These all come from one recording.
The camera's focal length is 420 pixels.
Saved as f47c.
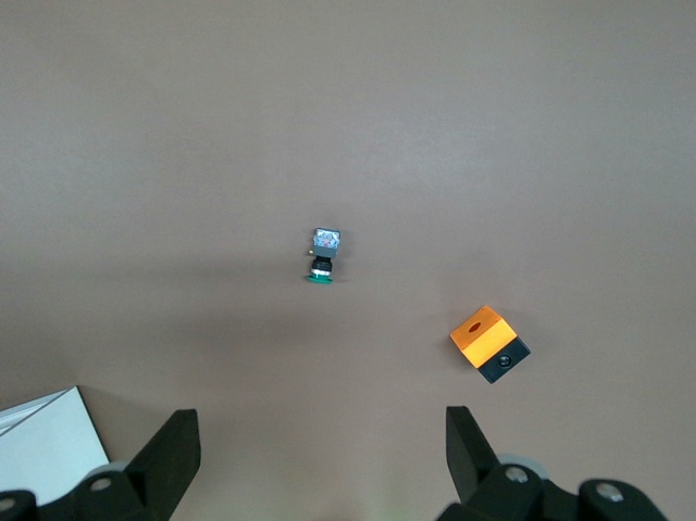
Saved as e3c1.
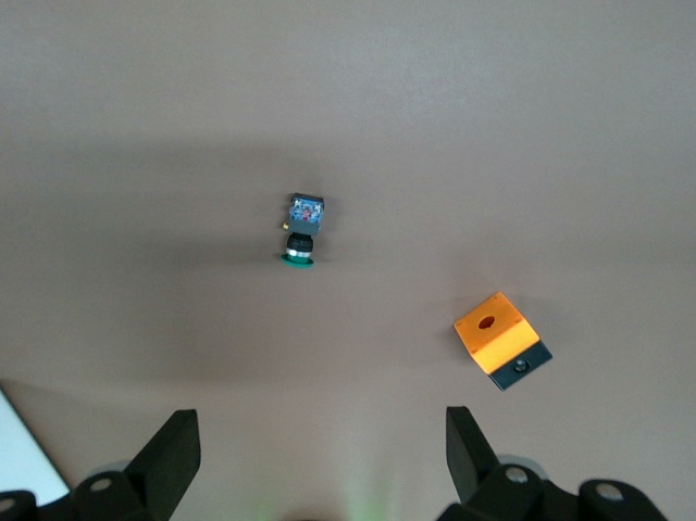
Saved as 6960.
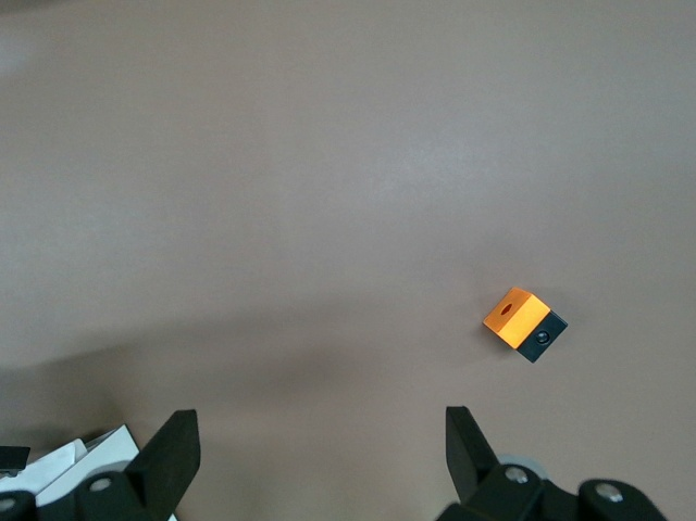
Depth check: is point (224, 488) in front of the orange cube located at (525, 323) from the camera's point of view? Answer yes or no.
No
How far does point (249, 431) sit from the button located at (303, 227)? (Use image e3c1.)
12.3 in
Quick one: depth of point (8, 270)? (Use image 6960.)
26.0 in
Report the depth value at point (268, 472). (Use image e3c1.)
24.0 in
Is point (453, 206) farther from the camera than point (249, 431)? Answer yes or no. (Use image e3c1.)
No
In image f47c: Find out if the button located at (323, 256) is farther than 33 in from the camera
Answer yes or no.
No
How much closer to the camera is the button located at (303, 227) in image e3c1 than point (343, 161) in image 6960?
6.6 in
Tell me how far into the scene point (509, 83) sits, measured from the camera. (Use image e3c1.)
17.2 in
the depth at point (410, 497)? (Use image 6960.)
26.4 in
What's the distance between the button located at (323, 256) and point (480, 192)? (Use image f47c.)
9.6 in
